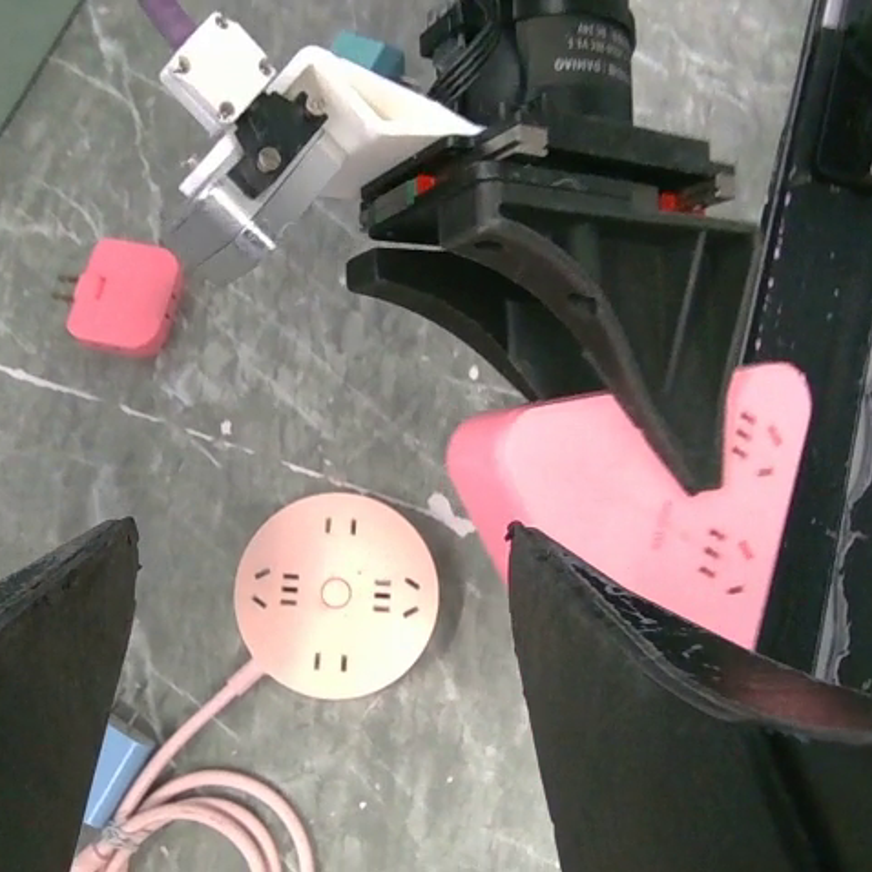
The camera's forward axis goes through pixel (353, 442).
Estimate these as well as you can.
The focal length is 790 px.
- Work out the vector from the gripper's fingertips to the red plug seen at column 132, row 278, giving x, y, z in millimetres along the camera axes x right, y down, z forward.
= (-122, -113, 306)
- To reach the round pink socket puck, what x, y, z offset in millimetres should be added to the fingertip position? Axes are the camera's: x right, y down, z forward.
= (-2, 58, 237)
